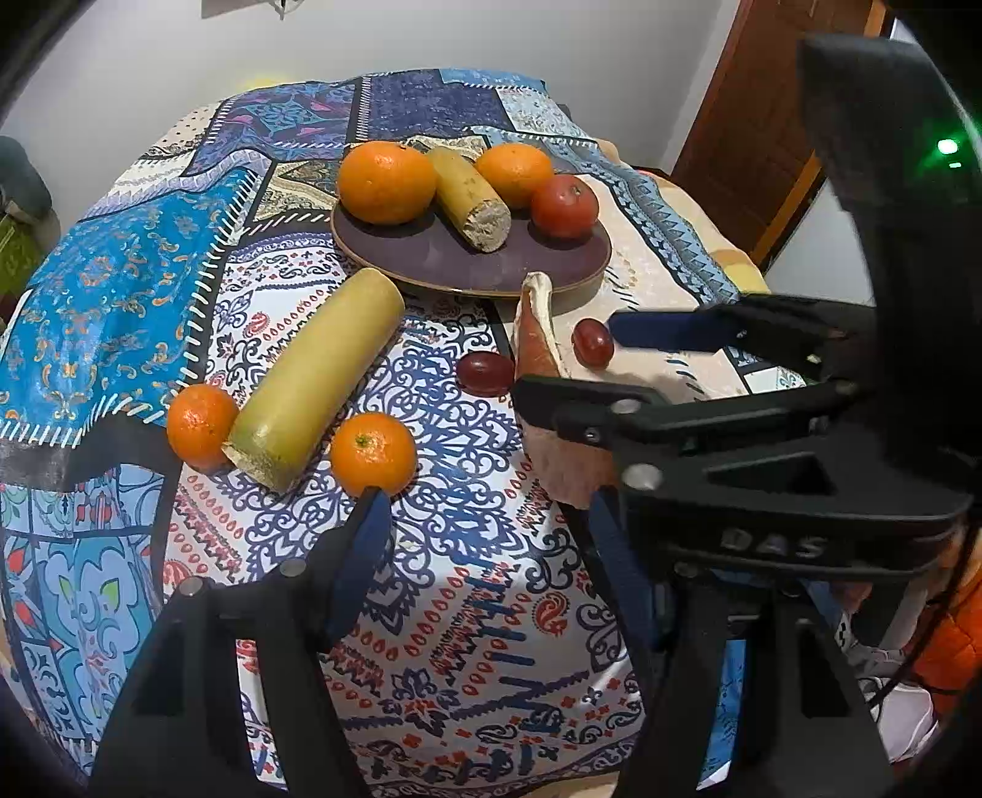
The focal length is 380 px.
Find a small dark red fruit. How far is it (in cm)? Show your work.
Position in the image: (591, 336)
Edge pixels: (592, 318), (592, 368)
Span in pixels = 368 - 318 = 50 px
Physical span ≈ 2.7 cm
Distance from the camera = focal length · physical span / span in pixels = 380 · 2.7 / 50 = 20.5 cm
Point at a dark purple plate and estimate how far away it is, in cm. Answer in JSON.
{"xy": [428, 253], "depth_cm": 22.2}
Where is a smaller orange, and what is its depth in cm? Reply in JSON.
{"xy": [373, 450], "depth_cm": 12.8}
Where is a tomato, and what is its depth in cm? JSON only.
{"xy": [564, 203], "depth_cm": 22.4}
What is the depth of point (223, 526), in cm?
11.8
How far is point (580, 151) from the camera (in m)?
0.420
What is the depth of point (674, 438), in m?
0.080
